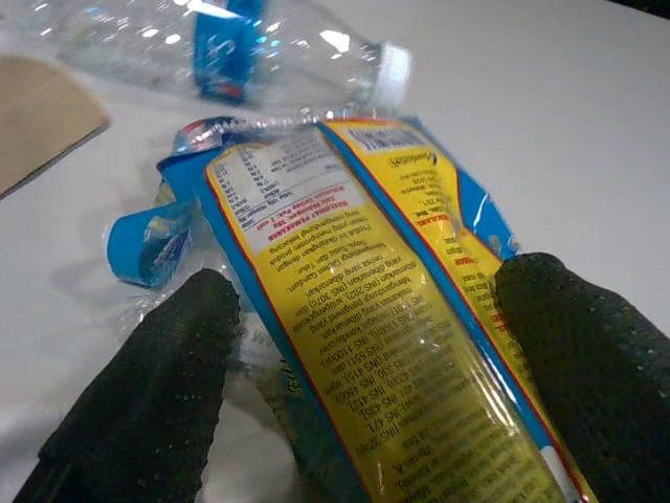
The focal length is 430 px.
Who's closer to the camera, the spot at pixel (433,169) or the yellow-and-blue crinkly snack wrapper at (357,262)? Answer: the yellow-and-blue crinkly snack wrapper at (357,262)
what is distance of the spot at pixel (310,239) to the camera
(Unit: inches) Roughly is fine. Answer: 4 inches
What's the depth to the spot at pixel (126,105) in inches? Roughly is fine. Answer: 7 inches
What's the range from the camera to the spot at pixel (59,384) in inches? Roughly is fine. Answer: 4 inches
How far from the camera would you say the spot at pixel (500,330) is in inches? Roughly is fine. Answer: 4 inches
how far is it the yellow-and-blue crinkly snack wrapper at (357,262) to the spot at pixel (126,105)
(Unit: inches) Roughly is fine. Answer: 6 inches
